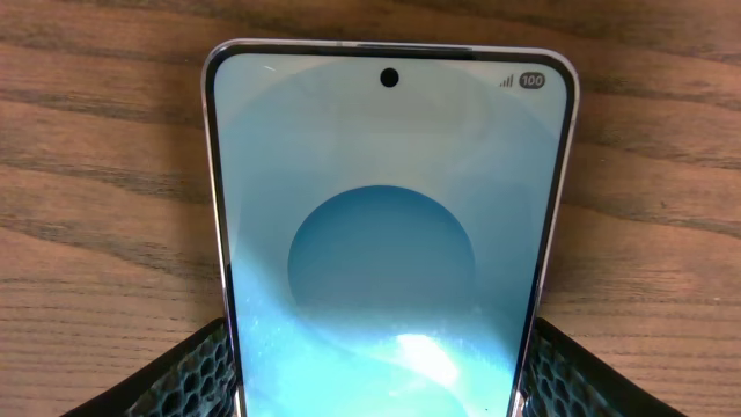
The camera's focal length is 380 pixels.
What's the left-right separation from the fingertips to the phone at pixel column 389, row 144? right: 4 mm
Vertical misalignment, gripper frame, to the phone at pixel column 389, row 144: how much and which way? up: 51 mm
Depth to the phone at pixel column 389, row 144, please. ~73 mm
